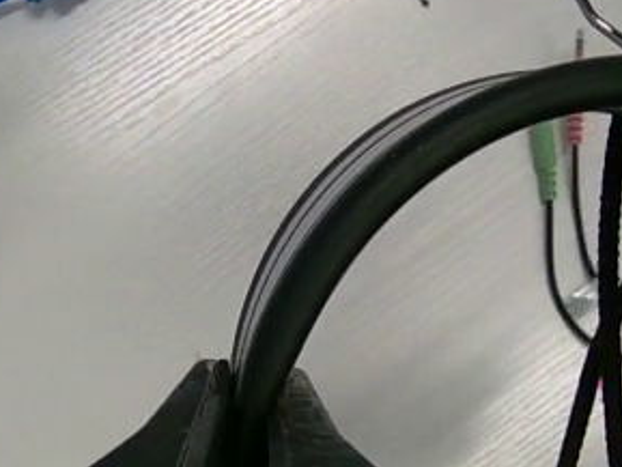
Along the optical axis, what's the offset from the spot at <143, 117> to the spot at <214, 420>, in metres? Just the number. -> -0.231
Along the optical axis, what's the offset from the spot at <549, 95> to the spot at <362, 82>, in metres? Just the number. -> 0.236
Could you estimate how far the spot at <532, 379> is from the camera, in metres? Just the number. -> 0.360
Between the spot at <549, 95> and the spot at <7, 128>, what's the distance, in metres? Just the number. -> 0.259
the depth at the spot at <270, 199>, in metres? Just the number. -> 0.347
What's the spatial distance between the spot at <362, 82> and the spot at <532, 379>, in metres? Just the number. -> 0.146
